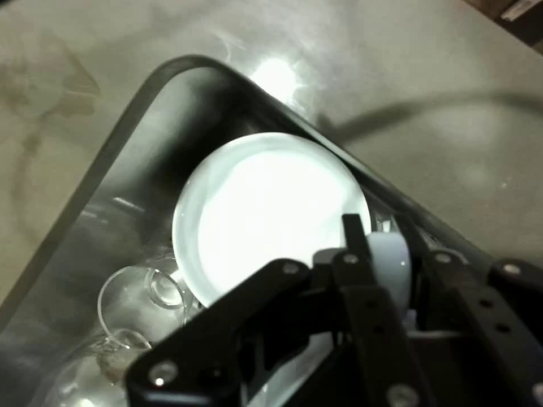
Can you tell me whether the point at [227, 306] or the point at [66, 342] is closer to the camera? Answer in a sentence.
Between the point at [66, 342] and the point at [227, 306], the nearer to the camera turns out to be the point at [227, 306].
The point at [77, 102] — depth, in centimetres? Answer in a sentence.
Along the camera's viewing axis, the point at [77, 102] is 23.7 centimetres out.
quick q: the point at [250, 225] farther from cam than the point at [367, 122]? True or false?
True.
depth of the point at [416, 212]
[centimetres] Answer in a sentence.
In camera coordinates, the point at [416, 212] has a depth of 21.8 centimetres.
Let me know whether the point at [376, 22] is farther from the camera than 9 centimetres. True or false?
True.
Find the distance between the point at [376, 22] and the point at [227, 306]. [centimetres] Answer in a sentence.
The straight-line distance between the point at [376, 22] and the point at [227, 306] is 16.8 centimetres.
